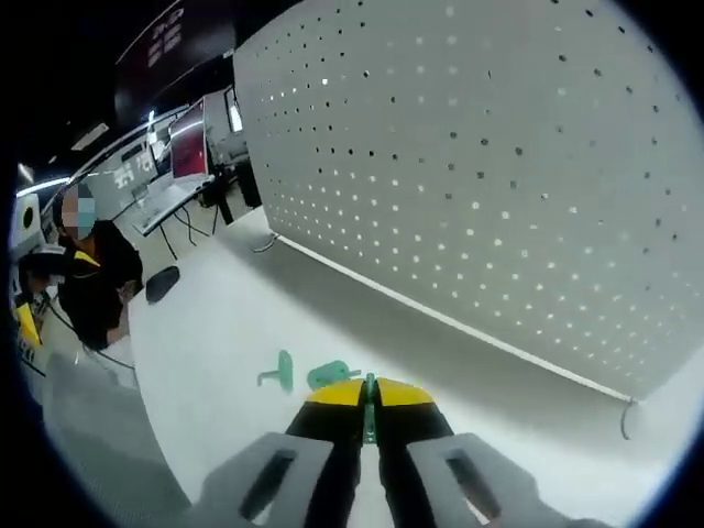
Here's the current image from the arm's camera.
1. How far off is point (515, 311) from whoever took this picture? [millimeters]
194mm
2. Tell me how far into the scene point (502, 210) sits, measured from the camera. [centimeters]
15.3cm
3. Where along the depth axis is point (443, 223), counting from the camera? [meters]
0.197m
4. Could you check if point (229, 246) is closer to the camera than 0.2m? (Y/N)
N
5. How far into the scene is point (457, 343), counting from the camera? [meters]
0.244m
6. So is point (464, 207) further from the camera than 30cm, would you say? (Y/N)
N
